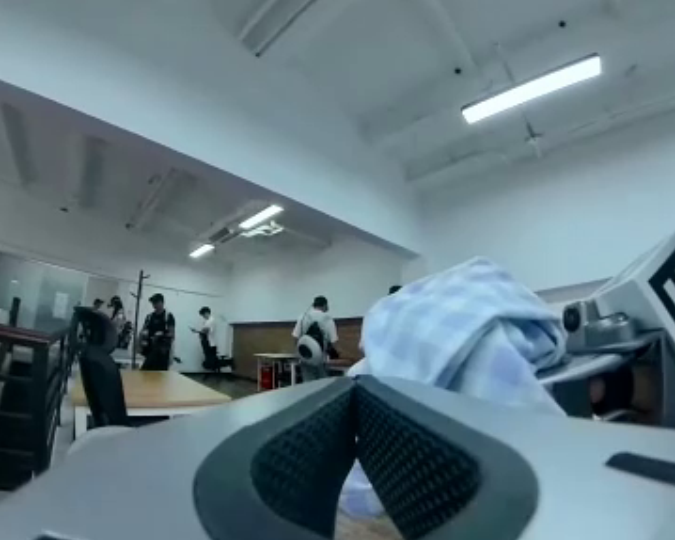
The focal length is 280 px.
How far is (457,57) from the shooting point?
2033 mm

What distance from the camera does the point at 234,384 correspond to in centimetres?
506.2

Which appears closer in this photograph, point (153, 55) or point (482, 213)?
point (153, 55)

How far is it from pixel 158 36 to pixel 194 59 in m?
0.31

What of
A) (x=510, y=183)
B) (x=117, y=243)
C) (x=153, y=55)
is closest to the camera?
(x=153, y=55)

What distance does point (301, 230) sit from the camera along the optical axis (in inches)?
192.00

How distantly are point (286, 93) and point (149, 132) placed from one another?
1.34 metres

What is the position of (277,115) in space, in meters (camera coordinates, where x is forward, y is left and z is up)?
(2.153, 0.518, 1.286)

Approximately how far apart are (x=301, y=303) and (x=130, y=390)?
3873mm

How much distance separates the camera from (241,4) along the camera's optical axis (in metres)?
1.69

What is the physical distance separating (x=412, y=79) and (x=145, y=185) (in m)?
4.55

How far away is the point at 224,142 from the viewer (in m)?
1.77

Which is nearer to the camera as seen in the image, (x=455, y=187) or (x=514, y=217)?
(x=514, y=217)

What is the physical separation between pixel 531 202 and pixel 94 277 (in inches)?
299.95

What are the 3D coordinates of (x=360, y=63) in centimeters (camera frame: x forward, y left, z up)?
(224.5, -19.4, 193.2)

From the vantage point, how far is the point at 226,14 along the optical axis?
175.5 centimetres

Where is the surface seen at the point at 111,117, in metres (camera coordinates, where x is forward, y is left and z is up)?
(1.228, 1.284, 0.823)

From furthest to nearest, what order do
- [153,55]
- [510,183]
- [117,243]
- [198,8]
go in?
[117,243]
[510,183]
[198,8]
[153,55]

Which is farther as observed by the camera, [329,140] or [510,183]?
[510,183]

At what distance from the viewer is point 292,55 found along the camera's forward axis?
6.851ft

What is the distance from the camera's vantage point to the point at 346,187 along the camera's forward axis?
2663mm

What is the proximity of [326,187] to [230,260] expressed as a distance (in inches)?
193.64

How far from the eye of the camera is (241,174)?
183.5 centimetres
